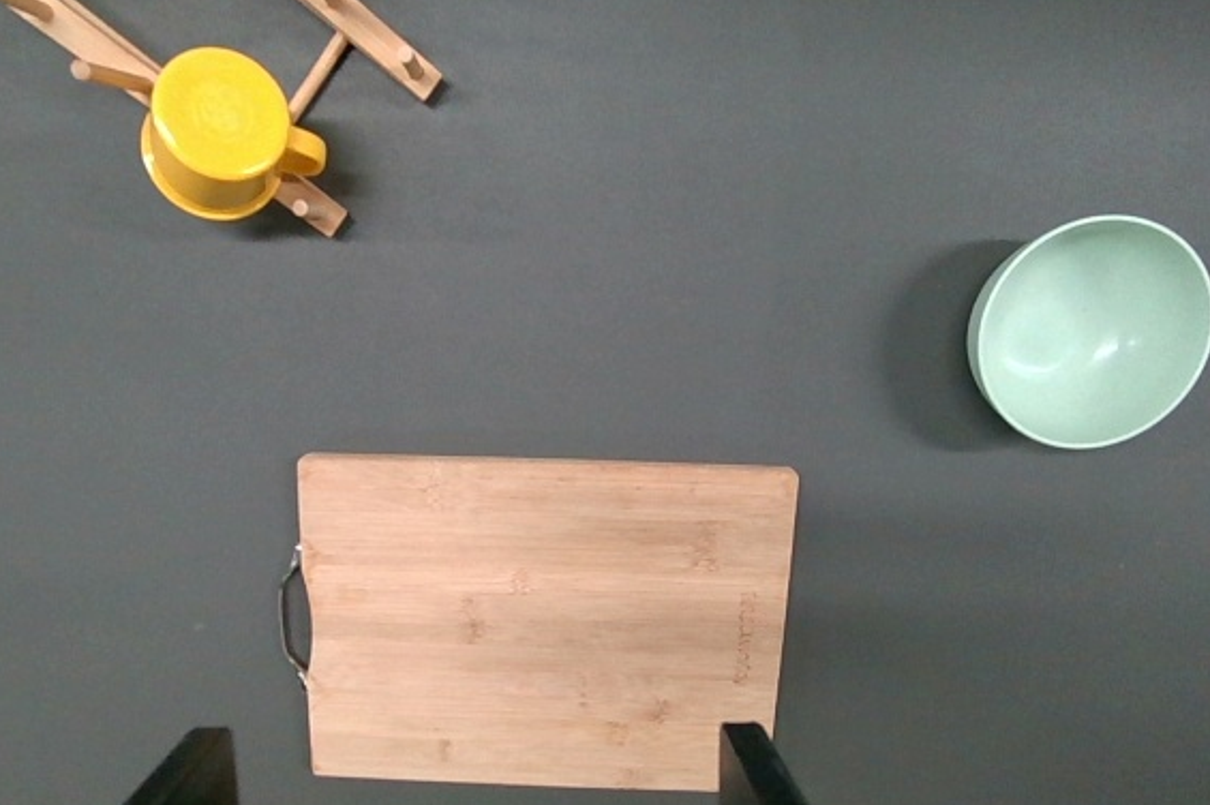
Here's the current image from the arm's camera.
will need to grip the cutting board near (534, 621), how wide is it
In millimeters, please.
323 mm.
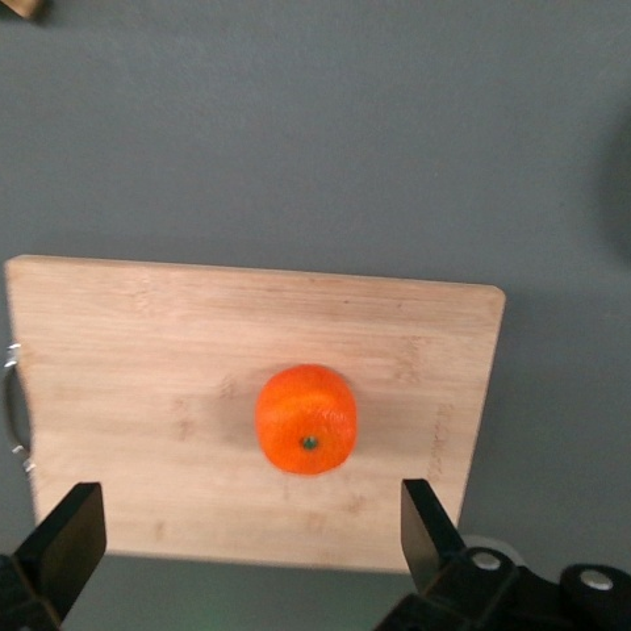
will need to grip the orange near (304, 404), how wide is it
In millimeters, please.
63 mm.
